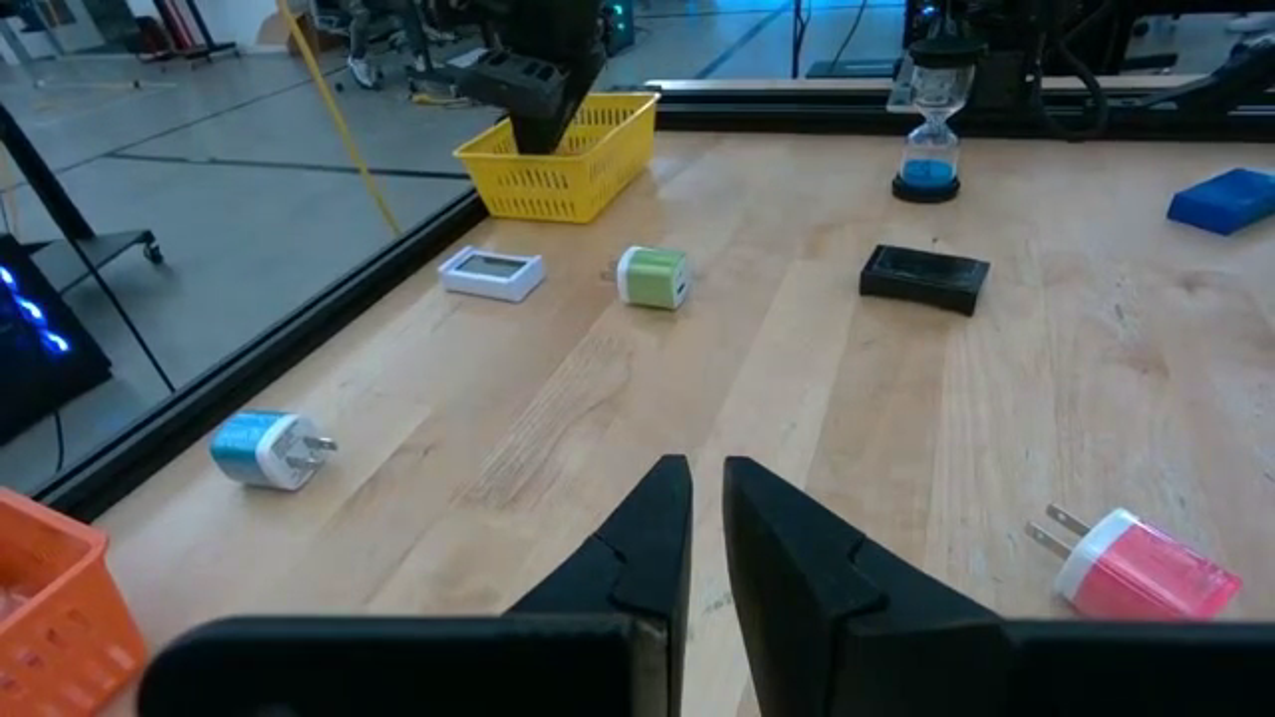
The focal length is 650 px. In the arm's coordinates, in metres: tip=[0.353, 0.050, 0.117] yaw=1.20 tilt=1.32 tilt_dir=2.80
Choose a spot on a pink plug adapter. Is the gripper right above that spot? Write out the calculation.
Pink plug adapter: at (1142, 564)
Where the gripper would land: below the picture
Gap right in the picture ≈ 0.129 m
Gap up in the picture ≈ 0.044 m
Picture right, in the arm's axes = (cos(yaw), sin(yaw)) = (cos(1.20), sin(1.20)) = (0.362, 0.932)
Picture up, in the arm's axes = (-sin(yaw), cos(yaw)) = (-0.932, 0.362)
Move = gap right × picture right + gap up × picture up = 0.129 × (0.362, 0.932) + 0.044 × (-0.932, 0.362) = (0.006, 0.136) m
Goal = tip + move = (0.353, 0.050) + (0.006, 0.136) = (0.359, 0.186) m
Distance to move = √(0.006² + 0.136²) = 0.136 m
Lined up (within 0.02 m)? 0.136 ≥ 0.02, so no
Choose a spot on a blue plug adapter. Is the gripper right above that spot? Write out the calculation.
Blue plug adapter: at (267, 449)
Where the gripper would land: below the picture
Gap right in the picture ≈ -0.183 m
Gap up in the picture ≈ 0.129 m
Picture right, in the arm's axes = (cos(yaw), sin(yaw)) = (cos(1.20), sin(1.20)) = (0.362, 0.932)
Picture up, in the arm's axes = (-sin(yaw), cos(yaw)) = (-0.932, 0.362)
Move = gap right × picture right + gap up × picture up = -0.183 × (0.362, 0.932) + 0.129 × (-0.932, 0.362) = (-0.186, -0.124) m
Goal = tip + move = (0.353, 0.050) + (-0.186, -0.124) = (0.167, -0.074) m
Distance to move = √((-0.186)² + (-0.124)²) = 0.224 m
Lined up (within 0.02 m)? 0.224 ≥ 0.02, so no
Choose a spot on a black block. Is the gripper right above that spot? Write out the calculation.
Black block: at (923, 277)
Where the gripper would land: below the picture
Gap right in the picture ≈ 0.132 m
Gap up in the picture ≈ 0.235 m
Picture right, in the arm's axes = (cos(yaw), sin(yaw)) = (cos(1.20), sin(1.20)) = (0.362, 0.932)
Picture up, in the arm's axes = (-sin(yaw), cos(yaw)) = (-0.932, 0.362)
Move = gap right × picture right + gap up × picture up = 0.132 × (0.362, 0.932) + 0.235 × (-0.932, 0.362) = (-0.171, 0.208) m
Goal = tip + move = (0.353, 0.050) + (-0.171, 0.208) = (0.182, 0.258) m
Distance to move = √((-0.171)² + 0.208²) = 0.269 m
Lined up (within 0.02 m)? 0.269 ≥ 0.02, so no
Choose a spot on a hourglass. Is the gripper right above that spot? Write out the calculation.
Hourglass: at (927, 138)
Where the gripper would land: below the picture
Gap right in the picture ≈ 0.180 m
Gap up in the picture ≈ 0.377 m
Picture right, in the arm's axes = (cos(yaw), sin(yaw)) = (cos(1.20), sin(1.20)) = (0.362, 0.932)
Picture up, in the arm's axes = (-sin(yaw), cos(yaw)) = (-0.932, 0.362)
Move = gap right × picture right + gap up × picture up = 0.180 × (0.362, 0.932) + 0.377 × (-0.932, 0.362) = (-0.286, 0.304) m
Goal = tip + move = (0.353, 0.050) + (-0.286, 0.304) = (0.067, 0.354) m
Distance to move = √((-0.286)² + 0.304²) = 0.417 m
Lined up (within 0.02 m)? 0.417 ≥ 0.02, so no
